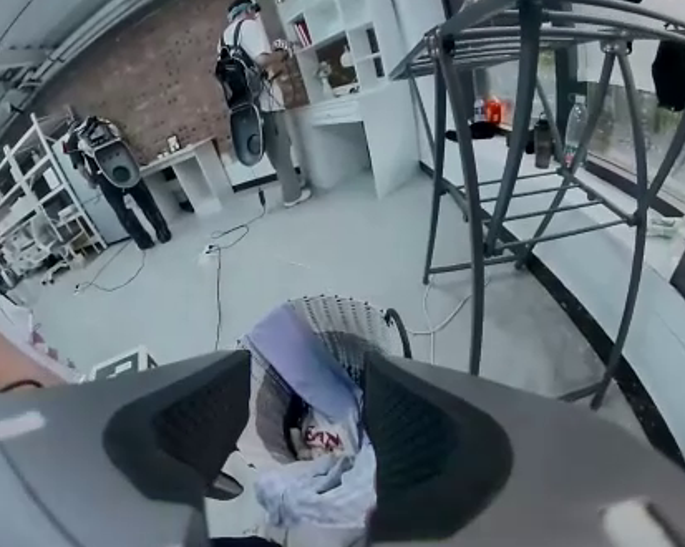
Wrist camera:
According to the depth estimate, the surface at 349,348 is 72.9 cm from the camera.
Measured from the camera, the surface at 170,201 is 256.5 cm away.
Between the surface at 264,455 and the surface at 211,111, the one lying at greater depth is the surface at 211,111.
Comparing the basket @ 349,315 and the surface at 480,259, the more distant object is the basket @ 349,315.
